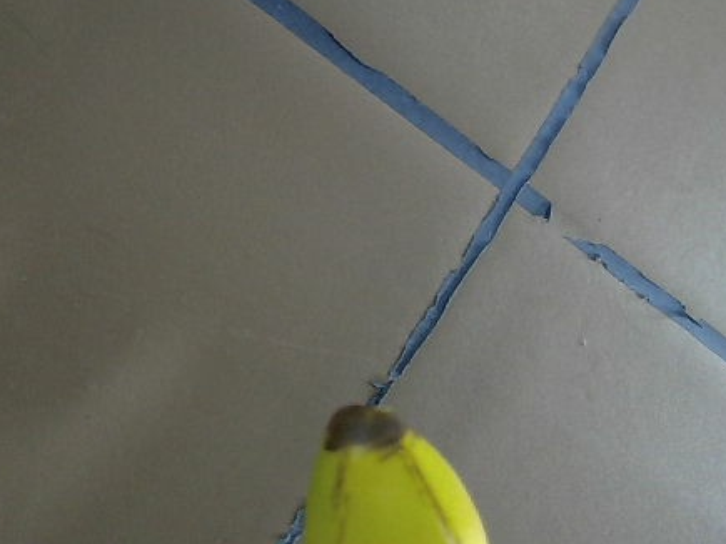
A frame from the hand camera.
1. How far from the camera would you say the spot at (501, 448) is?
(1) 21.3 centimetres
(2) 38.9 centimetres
(2) 38.9 centimetres
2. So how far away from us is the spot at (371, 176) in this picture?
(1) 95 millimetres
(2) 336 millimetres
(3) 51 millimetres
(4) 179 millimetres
(2) 336 millimetres
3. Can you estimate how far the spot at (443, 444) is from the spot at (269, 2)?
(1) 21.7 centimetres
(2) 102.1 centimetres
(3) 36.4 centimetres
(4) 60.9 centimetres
(1) 21.7 centimetres
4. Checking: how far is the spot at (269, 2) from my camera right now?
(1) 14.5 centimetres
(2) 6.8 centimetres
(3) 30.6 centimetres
(3) 30.6 centimetres
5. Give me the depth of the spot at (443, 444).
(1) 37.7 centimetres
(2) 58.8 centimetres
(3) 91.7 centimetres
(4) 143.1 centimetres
(1) 37.7 centimetres
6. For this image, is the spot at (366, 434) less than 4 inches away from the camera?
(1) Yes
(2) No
(2) No
